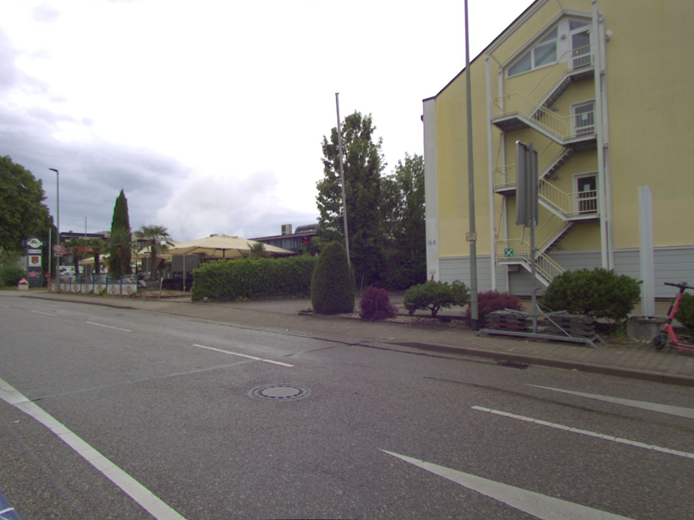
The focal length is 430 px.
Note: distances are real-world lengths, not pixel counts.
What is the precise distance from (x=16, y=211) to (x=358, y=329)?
6529cm

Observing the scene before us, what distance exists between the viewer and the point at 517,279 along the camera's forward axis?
2184cm

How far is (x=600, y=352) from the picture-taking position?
828cm

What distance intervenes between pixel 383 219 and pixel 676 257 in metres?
17.6

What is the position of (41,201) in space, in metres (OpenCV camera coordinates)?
(-45.01, -8.39, 60.51)

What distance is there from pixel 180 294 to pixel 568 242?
19.7 meters

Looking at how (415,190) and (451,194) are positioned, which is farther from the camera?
(415,190)

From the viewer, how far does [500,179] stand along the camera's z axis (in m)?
21.8

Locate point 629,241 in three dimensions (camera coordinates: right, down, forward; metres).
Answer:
(11.85, -0.78, 19.23)

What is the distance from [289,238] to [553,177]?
65.5 feet

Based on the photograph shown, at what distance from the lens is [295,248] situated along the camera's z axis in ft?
101

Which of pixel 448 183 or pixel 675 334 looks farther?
pixel 448 183

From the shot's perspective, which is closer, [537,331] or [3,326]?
[537,331]

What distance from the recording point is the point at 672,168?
18449 millimetres

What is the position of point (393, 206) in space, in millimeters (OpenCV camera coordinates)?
(3285, -3807, 31655)

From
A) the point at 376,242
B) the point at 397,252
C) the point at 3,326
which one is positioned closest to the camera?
the point at 3,326

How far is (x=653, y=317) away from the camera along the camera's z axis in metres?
8.83

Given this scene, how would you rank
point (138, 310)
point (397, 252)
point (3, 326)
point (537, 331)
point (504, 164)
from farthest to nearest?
point (397, 252) > point (504, 164) > point (138, 310) > point (3, 326) > point (537, 331)

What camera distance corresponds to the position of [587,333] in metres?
8.66

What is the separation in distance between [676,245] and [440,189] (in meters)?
10.5

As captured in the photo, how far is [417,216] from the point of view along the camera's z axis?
103 feet

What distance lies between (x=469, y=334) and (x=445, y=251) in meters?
14.1

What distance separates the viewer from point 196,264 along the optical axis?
2373cm
